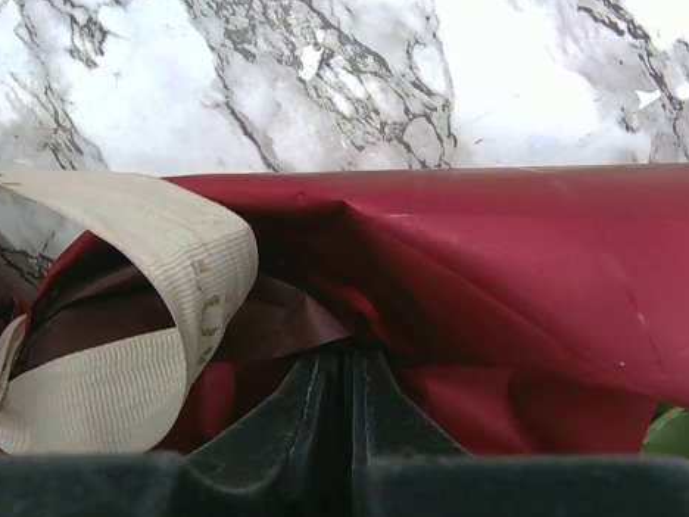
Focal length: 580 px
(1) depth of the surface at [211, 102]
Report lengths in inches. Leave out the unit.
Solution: 6.1
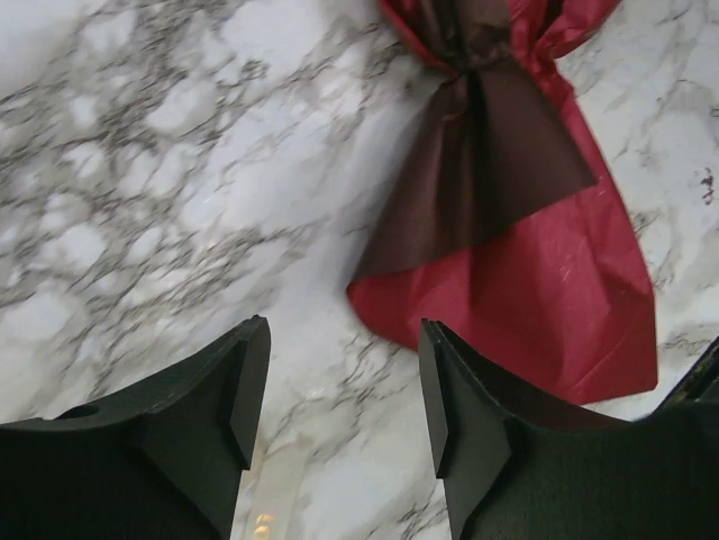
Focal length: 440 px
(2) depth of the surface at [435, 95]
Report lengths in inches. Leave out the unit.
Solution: 8.7
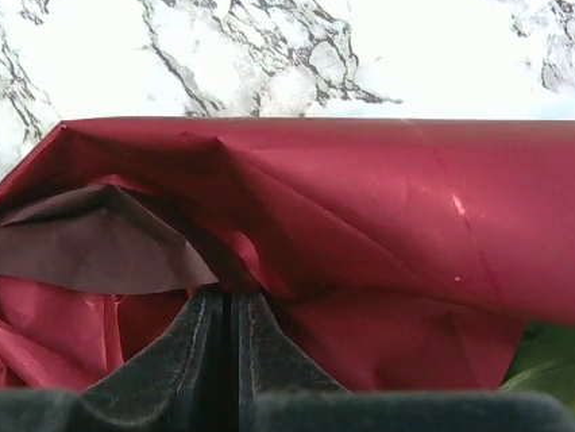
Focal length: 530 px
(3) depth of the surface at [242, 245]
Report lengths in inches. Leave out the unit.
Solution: 5.3
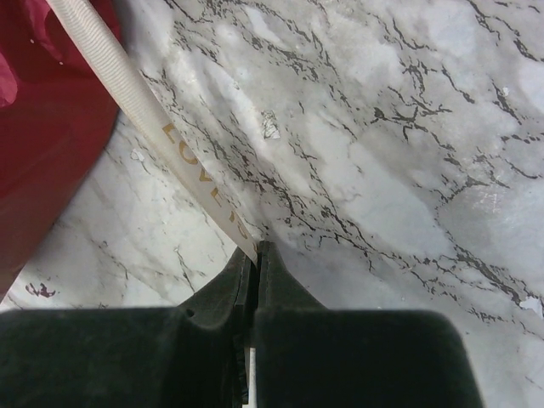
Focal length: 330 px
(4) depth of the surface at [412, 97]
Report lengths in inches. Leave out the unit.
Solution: 4.7
